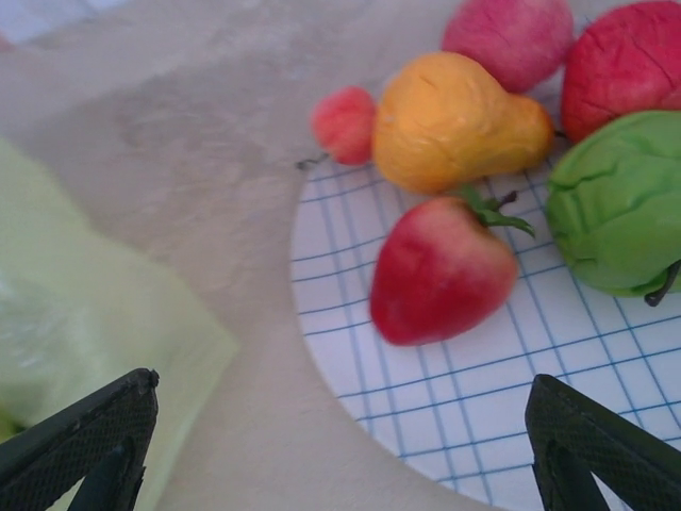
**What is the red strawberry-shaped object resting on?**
A white plate with blue grid lines

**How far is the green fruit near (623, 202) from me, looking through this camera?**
14.2cm

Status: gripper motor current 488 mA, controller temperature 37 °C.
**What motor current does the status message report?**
488 mA

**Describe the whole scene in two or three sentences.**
Several colourful fruit-shaped objects in red, pink, green and yellow-orange sit together on a round white surface with a blue grid pattern. A pale yellow-green sheet or bag lies to the left on a light tabletop. Two dark gripper fingers reach in from the bottom of the view.

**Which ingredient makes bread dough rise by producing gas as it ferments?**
Yeast

